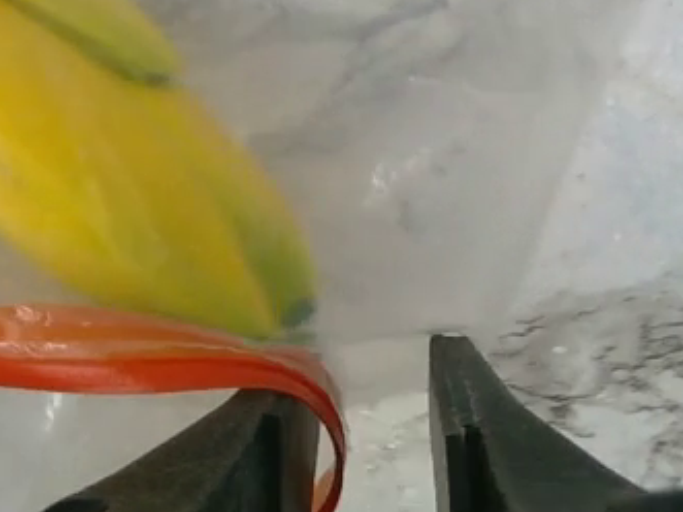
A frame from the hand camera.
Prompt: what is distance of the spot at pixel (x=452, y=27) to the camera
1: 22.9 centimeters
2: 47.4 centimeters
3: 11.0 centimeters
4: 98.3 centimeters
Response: 1

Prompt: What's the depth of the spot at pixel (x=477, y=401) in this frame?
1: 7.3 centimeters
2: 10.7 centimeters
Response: 2

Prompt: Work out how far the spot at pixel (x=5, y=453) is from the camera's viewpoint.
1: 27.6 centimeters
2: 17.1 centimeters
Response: 1

